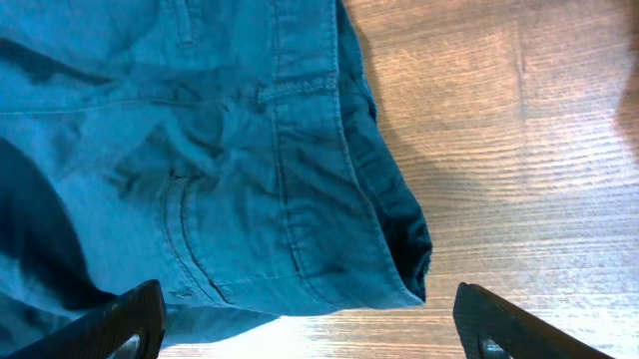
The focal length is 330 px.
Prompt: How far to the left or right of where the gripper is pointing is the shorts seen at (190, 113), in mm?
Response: Left: 89 millimeters

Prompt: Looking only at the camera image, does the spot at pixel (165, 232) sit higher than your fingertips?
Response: Yes

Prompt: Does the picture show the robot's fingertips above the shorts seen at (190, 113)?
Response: No

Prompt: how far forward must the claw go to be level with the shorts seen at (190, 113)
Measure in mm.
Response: ~151 millimeters

